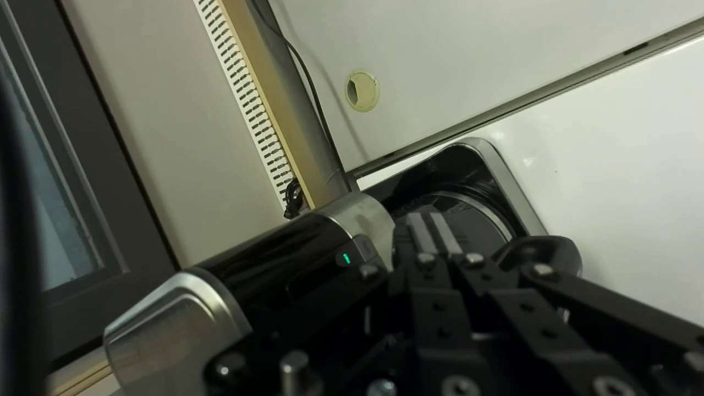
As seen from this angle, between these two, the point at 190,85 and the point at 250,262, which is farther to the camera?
the point at 190,85

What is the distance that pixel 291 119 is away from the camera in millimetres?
688

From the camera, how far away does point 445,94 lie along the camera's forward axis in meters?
0.616

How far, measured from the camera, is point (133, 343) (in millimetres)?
258

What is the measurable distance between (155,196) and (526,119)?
1.547ft

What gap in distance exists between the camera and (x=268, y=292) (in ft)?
0.628

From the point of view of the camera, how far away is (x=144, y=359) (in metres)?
0.252

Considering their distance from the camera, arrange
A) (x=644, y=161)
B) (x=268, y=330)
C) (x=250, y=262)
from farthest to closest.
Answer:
(x=644, y=161) → (x=250, y=262) → (x=268, y=330)

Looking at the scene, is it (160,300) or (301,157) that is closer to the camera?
(160,300)

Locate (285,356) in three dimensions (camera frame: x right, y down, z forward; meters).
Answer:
(-0.014, 0.034, 0.087)

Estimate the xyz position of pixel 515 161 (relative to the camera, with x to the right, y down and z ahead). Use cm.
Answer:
(17.8, -4.1, 43.9)

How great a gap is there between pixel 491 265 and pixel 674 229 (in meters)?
0.352

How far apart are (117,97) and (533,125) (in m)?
0.524

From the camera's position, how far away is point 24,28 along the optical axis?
0.478m

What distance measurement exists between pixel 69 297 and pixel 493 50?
607 millimetres

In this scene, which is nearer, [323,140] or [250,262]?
[250,262]

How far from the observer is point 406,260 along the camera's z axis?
0.133 m

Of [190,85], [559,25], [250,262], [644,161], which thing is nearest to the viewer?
[250,262]

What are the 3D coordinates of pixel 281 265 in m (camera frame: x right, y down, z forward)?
(-0.036, 0.034, 0.207)

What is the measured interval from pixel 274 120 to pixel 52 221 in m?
0.333

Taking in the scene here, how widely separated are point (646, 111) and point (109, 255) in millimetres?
584

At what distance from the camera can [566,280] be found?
0.117 meters

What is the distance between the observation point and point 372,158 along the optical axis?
0.725 m
